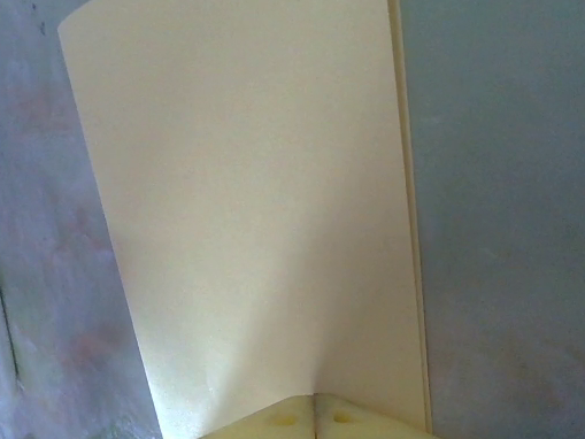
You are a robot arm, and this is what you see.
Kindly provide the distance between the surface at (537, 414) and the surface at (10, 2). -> Roughly 18.5 centimeters
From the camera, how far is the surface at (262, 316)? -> Roughly 9.9 centimeters
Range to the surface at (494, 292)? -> Roughly 6.1 centimeters
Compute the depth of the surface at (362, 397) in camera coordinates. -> Roughly 8.3 centimeters
